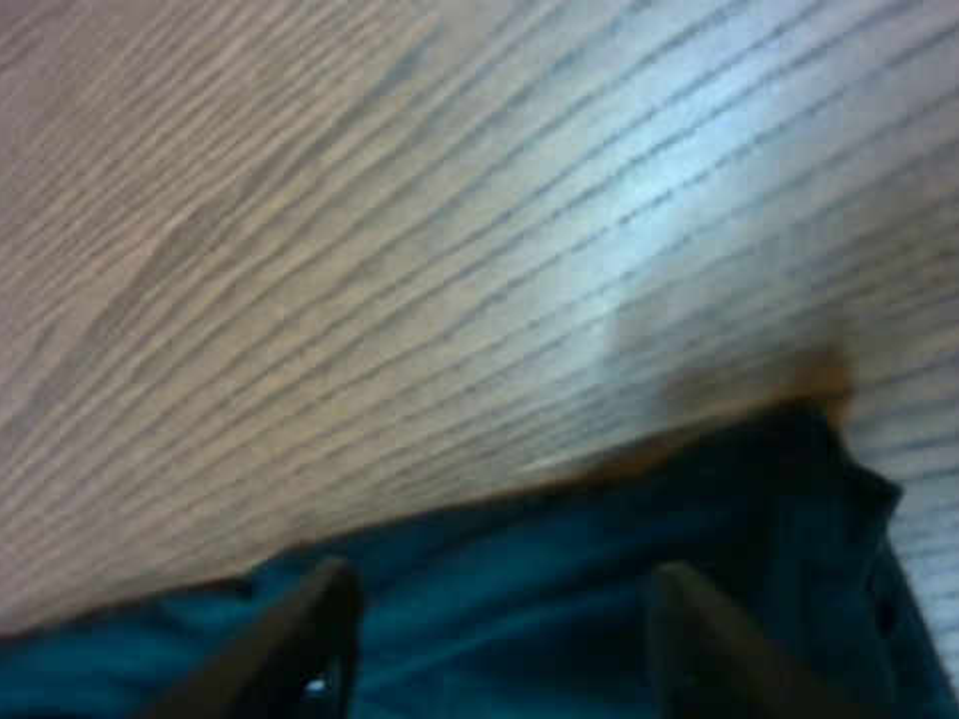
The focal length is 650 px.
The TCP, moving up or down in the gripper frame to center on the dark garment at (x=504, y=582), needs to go 2.6 in down.
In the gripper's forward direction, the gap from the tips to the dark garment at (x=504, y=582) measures 2.9 in.
